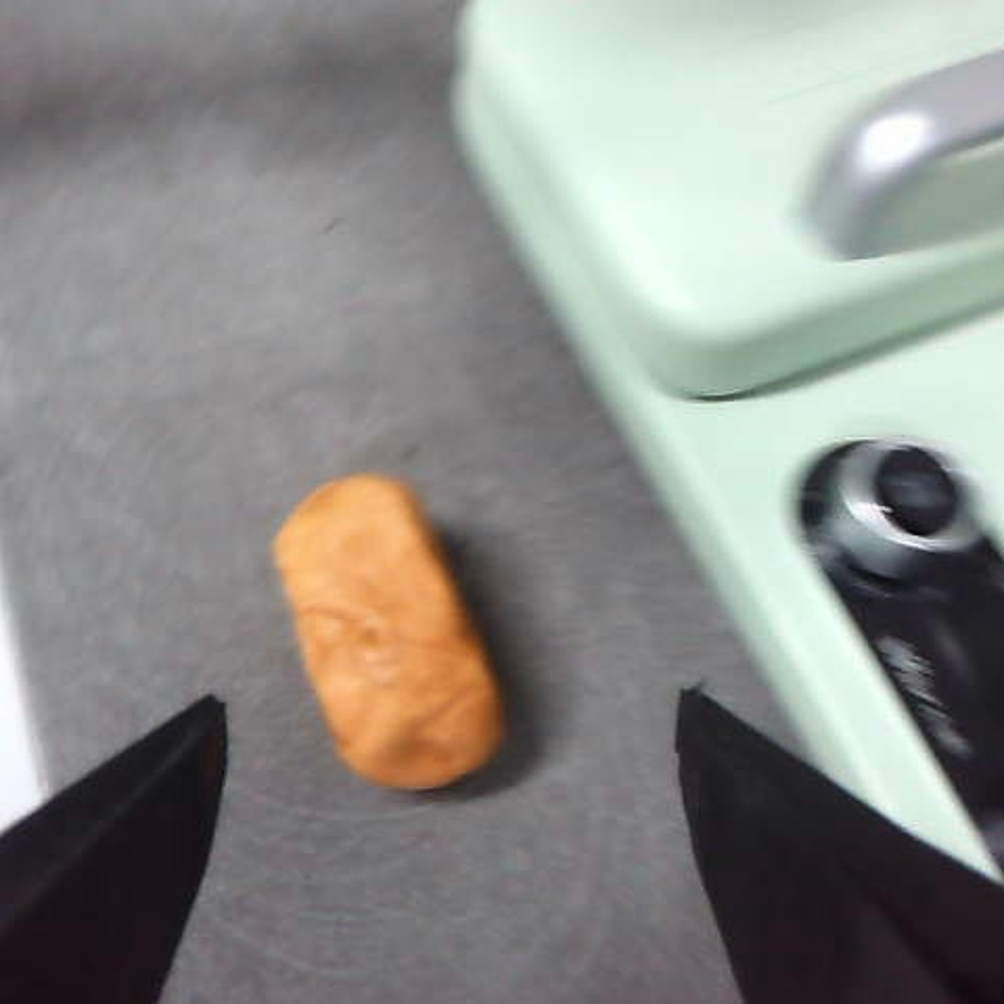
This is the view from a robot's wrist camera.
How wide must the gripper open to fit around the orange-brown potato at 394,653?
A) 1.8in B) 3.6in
A
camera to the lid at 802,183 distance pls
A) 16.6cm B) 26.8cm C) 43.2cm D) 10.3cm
B
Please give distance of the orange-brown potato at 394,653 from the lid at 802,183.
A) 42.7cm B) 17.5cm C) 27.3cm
B
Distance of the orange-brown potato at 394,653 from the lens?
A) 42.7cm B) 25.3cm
B
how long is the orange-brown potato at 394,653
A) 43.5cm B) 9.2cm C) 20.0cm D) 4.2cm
B
